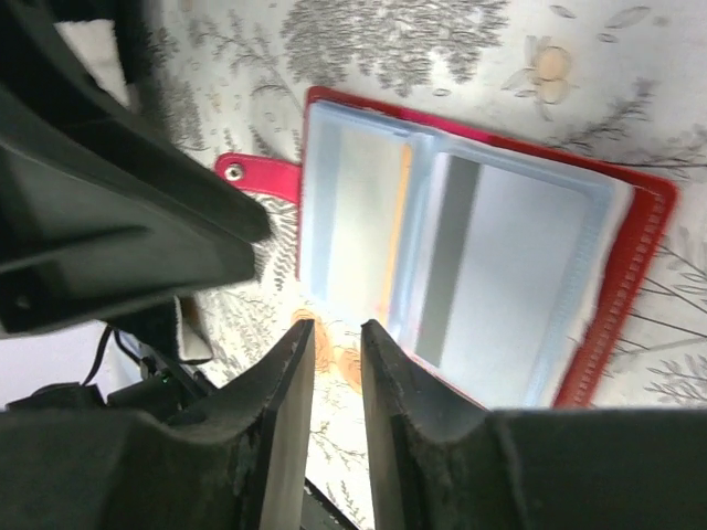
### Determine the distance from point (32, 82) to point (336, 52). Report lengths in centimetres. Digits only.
11.8

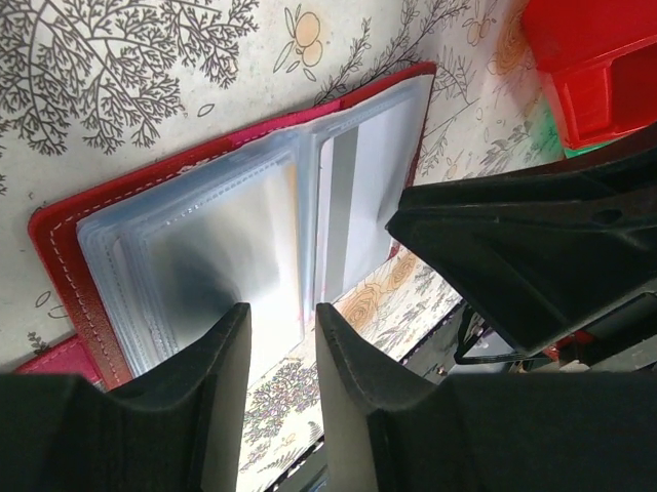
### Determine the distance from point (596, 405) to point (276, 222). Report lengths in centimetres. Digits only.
11.7

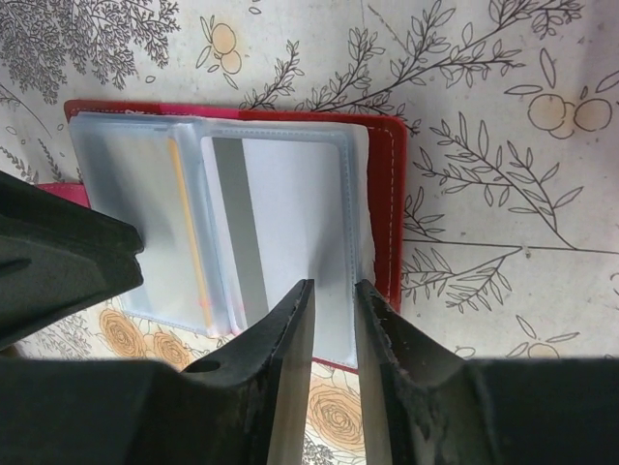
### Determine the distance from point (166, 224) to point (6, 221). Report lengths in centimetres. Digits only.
5.4

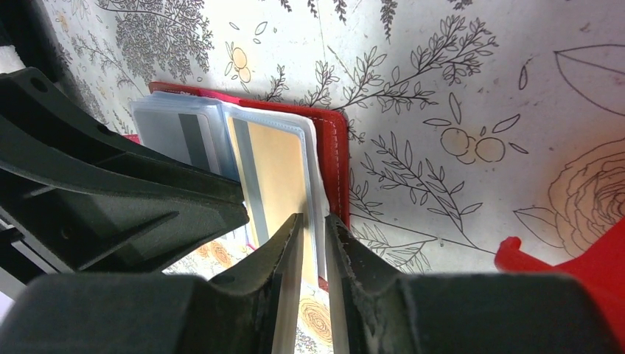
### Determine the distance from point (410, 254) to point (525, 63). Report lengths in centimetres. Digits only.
8.1

